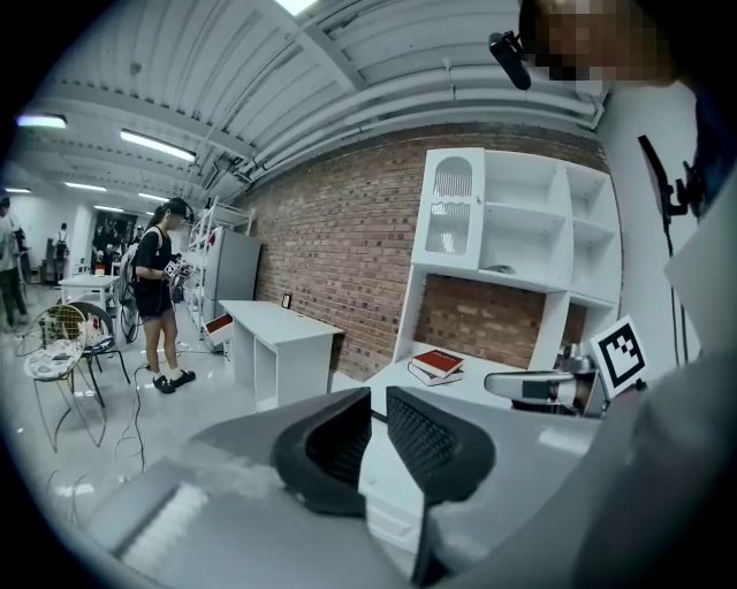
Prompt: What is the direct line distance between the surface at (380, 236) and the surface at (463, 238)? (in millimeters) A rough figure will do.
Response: Around 669 mm.

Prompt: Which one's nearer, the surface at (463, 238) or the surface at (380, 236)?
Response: The surface at (463, 238).

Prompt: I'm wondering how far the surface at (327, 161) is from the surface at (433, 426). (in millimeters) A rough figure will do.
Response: Around 2196 mm.

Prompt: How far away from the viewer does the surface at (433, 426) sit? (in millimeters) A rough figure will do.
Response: Around 66 mm.

